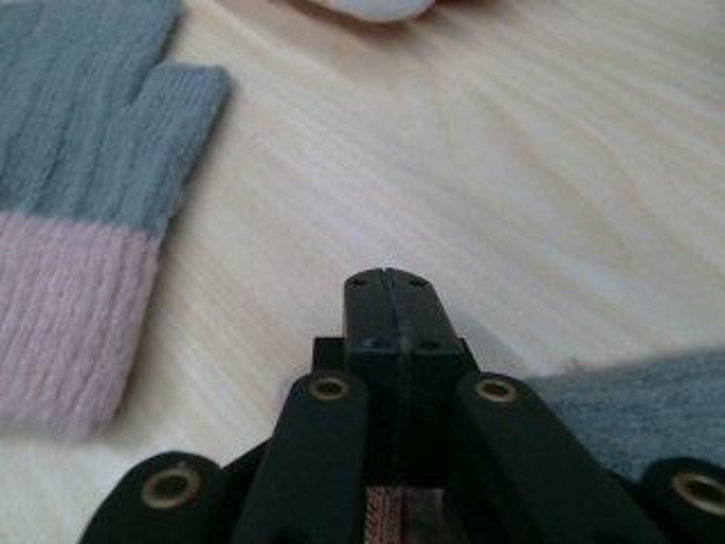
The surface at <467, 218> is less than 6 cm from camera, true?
No
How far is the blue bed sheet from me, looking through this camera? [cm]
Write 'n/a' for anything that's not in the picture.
n/a
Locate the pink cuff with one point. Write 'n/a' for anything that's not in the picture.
<26, 227>
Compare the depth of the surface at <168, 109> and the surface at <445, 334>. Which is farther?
surface at <168, 109>
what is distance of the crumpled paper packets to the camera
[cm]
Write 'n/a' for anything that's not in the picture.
n/a
